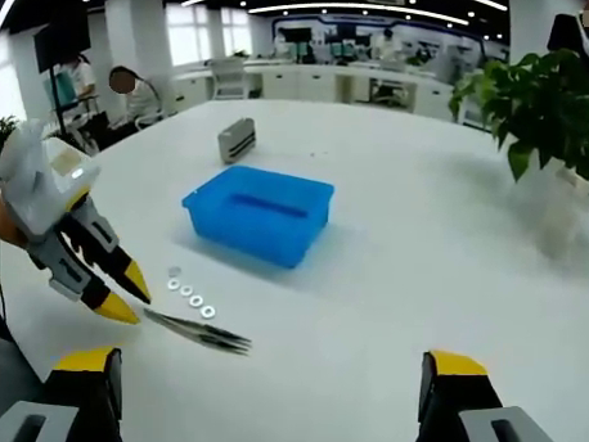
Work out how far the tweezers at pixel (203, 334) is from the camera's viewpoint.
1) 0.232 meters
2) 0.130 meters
1) 0.232 meters
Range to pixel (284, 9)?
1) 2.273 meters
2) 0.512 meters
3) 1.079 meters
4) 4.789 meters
4) 4.789 meters
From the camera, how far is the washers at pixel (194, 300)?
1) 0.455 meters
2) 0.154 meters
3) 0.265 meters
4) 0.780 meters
3) 0.265 meters
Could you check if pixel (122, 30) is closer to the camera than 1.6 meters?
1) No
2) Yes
1) No
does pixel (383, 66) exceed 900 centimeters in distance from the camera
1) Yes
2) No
2) No
